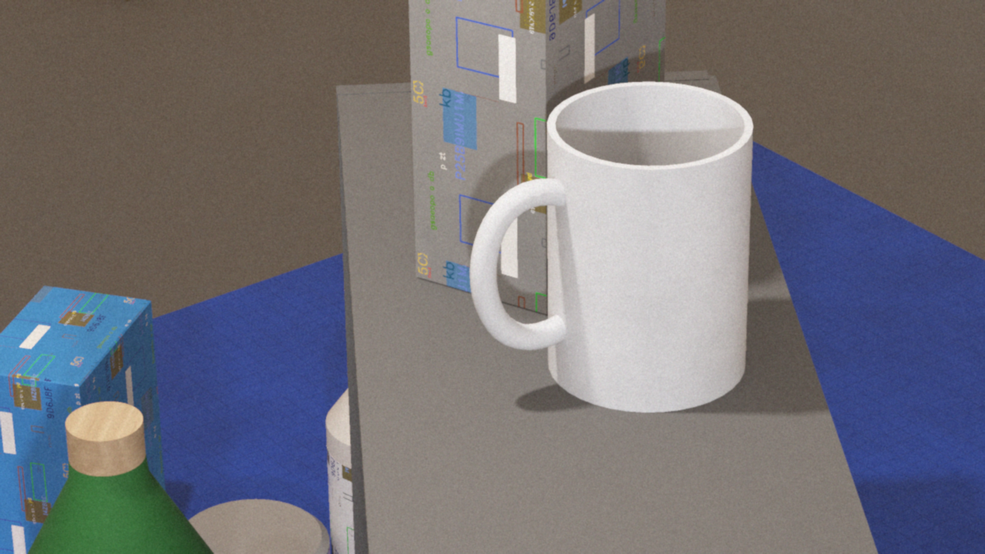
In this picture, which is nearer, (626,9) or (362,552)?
(626,9)

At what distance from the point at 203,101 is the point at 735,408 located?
110.68 inches

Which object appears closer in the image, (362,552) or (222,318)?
(362,552)

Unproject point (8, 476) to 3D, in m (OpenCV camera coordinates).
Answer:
(-0.246, 0.101, 1.522)

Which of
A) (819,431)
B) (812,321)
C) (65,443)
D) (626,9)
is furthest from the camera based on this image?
(812,321)

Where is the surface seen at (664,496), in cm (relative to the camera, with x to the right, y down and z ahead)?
(6.2, 7.9, 108.3)

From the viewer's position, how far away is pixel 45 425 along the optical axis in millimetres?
1500

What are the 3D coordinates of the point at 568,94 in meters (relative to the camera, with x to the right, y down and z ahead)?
(0.030, -0.072, 1.172)

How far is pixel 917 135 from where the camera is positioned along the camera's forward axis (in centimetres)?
377.7

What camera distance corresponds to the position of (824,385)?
70.74 inches

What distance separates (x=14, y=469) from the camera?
1519 mm

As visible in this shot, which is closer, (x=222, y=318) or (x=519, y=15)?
(x=519, y=15)

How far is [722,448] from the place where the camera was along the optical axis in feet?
3.646

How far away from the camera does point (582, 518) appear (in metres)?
1.070

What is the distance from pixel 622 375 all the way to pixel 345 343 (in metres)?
0.734

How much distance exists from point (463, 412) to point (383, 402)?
0.032 m

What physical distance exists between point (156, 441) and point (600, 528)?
0.571m

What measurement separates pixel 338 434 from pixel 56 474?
5.88 inches

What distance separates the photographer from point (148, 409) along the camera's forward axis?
1577 mm

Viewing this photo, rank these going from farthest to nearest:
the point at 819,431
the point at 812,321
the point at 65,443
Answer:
1. the point at 812,321
2. the point at 65,443
3. the point at 819,431

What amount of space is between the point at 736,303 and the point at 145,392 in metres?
0.517

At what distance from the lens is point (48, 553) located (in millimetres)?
1172

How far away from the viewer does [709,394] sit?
1.140m
